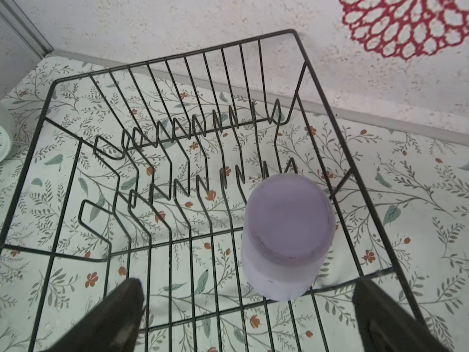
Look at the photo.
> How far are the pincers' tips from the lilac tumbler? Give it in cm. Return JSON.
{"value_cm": 6.6}
